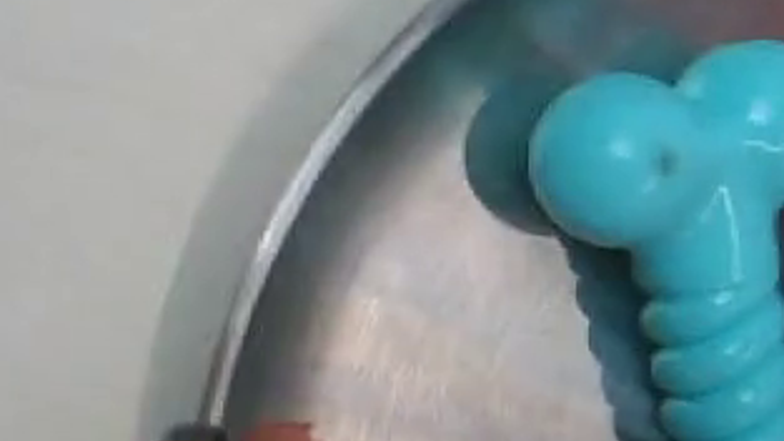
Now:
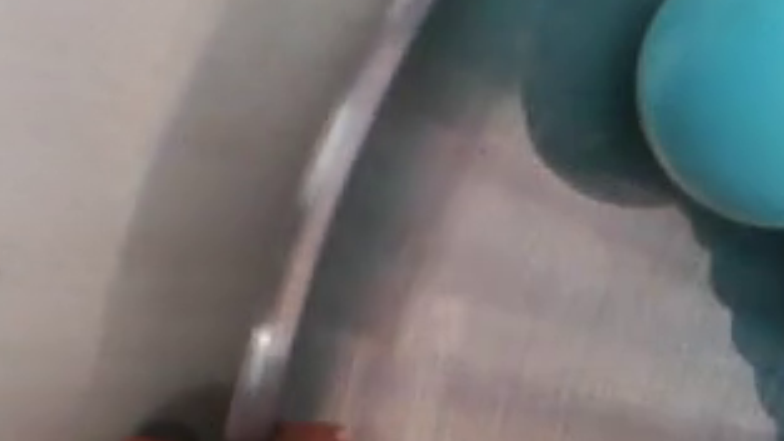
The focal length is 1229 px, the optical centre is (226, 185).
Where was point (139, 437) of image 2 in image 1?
on the gripper
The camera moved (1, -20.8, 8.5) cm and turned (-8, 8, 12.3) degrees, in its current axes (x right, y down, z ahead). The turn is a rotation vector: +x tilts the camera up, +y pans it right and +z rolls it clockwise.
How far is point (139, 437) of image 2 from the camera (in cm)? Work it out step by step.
Same point in image 1: it moves with the camera, so can't triangulate
Depth by eye ≈ 11.2 cm
